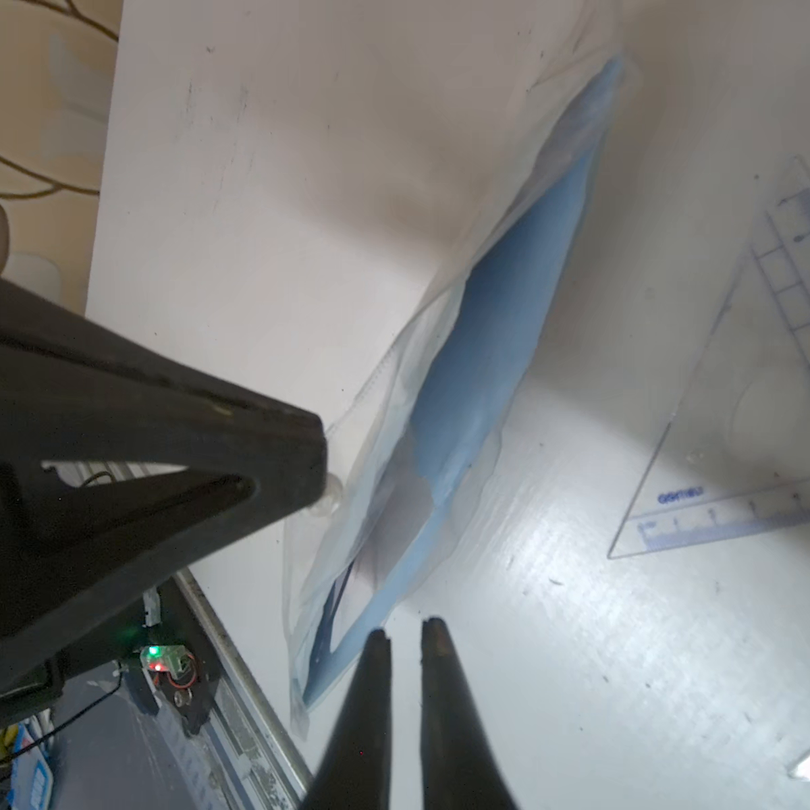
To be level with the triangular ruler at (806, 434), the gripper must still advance 1.4in.
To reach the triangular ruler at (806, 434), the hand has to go right.
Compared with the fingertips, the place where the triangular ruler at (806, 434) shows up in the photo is higher.
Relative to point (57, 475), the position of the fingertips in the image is lower.
